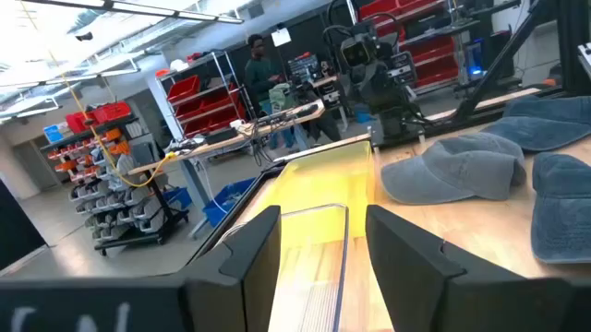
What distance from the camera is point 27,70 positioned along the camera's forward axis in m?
4.301

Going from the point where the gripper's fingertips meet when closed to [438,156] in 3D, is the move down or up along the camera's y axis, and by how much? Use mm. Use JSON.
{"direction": "up", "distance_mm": 40}

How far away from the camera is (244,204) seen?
28.03 inches

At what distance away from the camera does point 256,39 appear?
428.9 cm

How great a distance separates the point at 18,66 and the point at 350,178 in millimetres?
5639

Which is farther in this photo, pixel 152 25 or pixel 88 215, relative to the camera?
pixel 152 25

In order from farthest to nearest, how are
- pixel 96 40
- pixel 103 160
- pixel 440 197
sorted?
1. pixel 96 40
2. pixel 103 160
3. pixel 440 197

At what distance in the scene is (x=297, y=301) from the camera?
0.361m

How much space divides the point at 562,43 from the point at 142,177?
3.347 m

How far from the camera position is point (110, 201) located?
3.379 metres

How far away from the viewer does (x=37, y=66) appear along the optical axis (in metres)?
4.366

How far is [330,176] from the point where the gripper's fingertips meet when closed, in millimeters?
594

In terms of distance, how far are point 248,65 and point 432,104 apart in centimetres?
257.3

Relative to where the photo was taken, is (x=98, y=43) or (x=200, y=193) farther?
(x=98, y=43)

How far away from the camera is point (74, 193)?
11.188 ft

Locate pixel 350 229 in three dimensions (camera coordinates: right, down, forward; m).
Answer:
(0.079, 0.090, 0.450)

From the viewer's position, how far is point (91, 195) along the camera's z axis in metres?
3.325

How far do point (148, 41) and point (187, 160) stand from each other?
114.17 inches

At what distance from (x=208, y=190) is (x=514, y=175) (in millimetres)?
3508

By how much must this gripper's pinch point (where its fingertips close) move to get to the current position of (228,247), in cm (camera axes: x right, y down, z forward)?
(-2.7, 0.0, -3.7)

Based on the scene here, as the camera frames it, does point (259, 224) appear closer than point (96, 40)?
Yes

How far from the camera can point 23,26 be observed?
3.749 m

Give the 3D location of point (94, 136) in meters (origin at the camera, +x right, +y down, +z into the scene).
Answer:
(-2.021, -0.331, 2.945)

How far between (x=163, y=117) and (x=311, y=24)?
280.9 centimetres

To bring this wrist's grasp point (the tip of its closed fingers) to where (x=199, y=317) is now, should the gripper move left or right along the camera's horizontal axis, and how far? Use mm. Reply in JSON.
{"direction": "left", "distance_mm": 23}

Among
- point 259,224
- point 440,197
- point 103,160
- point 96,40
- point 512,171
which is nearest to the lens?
point 259,224

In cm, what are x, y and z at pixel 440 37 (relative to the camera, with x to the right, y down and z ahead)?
(186.4, -173.3, 389.2)
